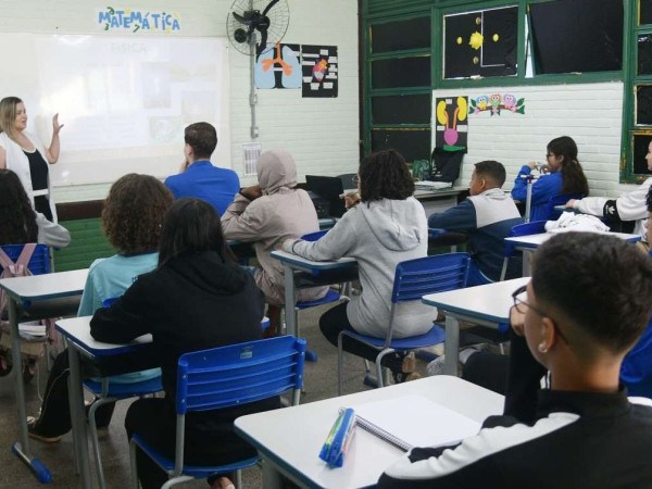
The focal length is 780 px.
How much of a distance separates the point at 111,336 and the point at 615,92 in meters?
4.35

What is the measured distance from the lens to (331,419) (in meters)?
1.78

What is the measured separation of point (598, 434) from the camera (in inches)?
46.0

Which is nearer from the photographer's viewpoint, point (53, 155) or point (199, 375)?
point (199, 375)

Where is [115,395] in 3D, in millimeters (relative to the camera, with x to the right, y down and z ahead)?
(-761, 545, 2837)

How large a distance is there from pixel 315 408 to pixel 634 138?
172 inches

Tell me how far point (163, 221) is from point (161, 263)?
0.16 metres

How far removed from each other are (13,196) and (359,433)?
2.87 meters

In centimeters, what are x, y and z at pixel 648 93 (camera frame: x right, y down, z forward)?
(223, -104, 535)

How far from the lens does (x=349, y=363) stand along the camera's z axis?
15.4 ft

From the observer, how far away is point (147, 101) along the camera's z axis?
6494 millimetres

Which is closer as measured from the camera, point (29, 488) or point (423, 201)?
point (29, 488)

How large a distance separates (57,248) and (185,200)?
7.61 ft

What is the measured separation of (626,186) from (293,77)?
3198 mm

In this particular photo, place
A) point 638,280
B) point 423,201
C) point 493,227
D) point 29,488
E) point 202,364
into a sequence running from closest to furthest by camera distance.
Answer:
point 638,280 → point 202,364 → point 29,488 → point 493,227 → point 423,201

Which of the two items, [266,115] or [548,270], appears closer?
[548,270]

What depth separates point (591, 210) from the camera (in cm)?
517

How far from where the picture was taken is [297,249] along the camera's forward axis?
3.81 m

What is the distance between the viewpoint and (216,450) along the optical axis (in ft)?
7.65

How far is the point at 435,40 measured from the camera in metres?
6.91

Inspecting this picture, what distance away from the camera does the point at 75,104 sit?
6.14m

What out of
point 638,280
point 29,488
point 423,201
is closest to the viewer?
point 638,280

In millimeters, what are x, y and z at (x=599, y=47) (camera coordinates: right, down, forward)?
(1976, -1426, 5600)
